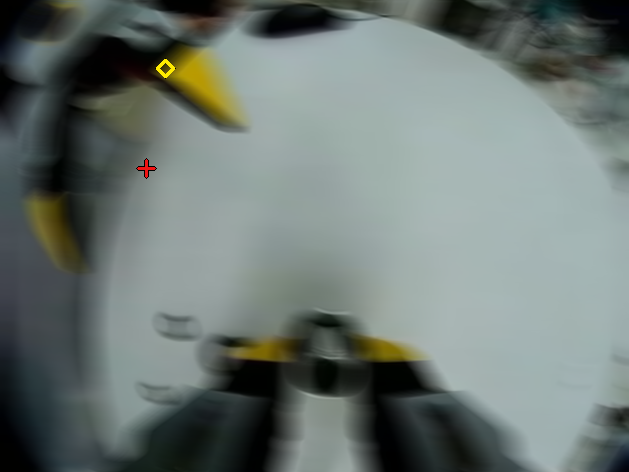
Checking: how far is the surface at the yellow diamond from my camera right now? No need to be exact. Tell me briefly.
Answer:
About 68 mm from the camera.
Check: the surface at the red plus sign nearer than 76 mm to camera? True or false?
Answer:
false
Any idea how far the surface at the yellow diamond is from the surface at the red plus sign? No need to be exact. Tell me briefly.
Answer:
Roughly 130 mm.
